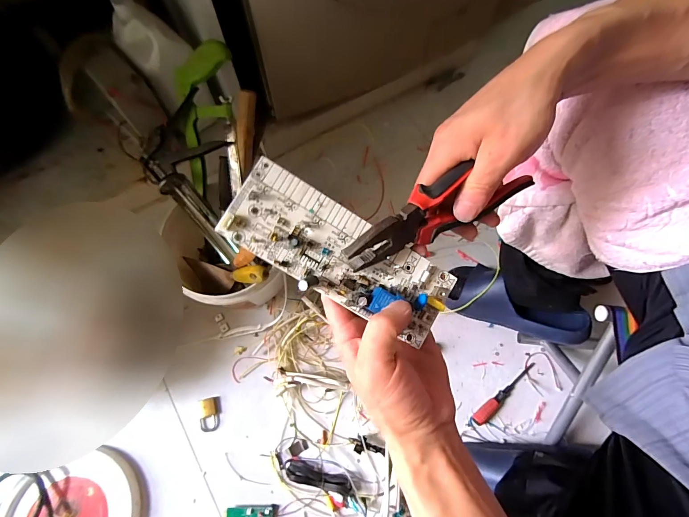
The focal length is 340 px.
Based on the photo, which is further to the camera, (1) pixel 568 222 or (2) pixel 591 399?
(1) pixel 568 222

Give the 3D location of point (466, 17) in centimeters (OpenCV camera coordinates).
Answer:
(28.5, -56.5, 80.2)

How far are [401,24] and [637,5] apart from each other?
0.540 meters

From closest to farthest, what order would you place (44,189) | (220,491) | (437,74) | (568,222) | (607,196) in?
(607,196)
(568,222)
(220,491)
(44,189)
(437,74)

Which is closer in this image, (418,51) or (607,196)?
(607,196)

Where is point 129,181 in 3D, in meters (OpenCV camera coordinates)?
(-0.463, -0.166, 0.738)

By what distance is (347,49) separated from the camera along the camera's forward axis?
0.676m

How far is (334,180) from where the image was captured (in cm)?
84.6

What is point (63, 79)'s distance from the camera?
633 millimetres

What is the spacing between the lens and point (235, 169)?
0.606 meters

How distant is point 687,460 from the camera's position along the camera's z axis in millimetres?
310

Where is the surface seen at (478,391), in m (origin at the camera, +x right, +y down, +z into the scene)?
(0.267, 0.265, 0.683)

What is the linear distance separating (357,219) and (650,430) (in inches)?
13.90

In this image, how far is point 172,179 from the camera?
0.607 meters

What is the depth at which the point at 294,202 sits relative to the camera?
0.276 meters

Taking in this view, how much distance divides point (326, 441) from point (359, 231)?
515mm

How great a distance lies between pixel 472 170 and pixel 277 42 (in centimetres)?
54.7

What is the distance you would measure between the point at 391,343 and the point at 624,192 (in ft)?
0.978

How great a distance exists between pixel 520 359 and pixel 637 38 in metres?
0.600

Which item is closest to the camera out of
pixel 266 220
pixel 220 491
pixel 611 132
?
pixel 266 220

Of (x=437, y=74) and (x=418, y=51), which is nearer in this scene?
(x=418, y=51)

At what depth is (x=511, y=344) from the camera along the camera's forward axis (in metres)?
0.709

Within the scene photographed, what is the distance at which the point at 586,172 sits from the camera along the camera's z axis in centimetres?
35.5
